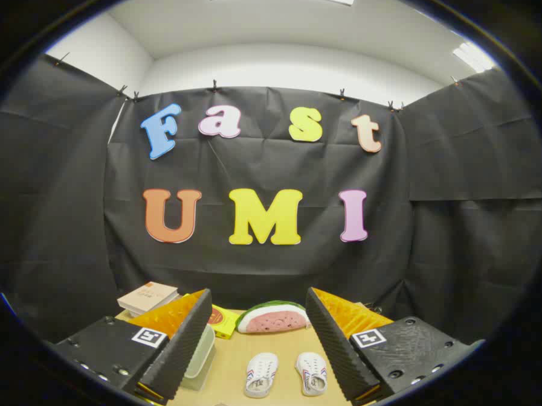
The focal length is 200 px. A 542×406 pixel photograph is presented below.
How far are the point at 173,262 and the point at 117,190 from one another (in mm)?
554

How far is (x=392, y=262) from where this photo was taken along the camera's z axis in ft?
3.212

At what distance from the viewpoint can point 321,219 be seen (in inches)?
37.22

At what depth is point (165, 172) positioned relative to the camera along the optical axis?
2.895 ft

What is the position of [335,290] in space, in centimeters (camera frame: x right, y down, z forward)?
(36.0, 55.1, 93.0)

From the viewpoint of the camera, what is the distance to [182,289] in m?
0.843

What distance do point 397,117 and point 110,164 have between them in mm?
1889

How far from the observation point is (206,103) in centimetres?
92.5

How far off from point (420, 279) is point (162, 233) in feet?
4.998

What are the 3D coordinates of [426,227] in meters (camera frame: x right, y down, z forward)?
(0.946, 0.165, 0.883)

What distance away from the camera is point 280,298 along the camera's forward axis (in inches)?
35.14

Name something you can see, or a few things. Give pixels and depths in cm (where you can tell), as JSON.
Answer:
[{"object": "yellow packet", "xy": [223, 321], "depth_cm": 62.5}, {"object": "wooden table", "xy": [230, 370]}, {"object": "watermelon-slice cushion", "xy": [273, 318], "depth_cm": 62.2}, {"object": "pale translucent storage box", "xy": [199, 359]}]

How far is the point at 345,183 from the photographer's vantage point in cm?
97.4

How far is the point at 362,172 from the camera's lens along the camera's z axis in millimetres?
989

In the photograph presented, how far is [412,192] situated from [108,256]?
6.187ft
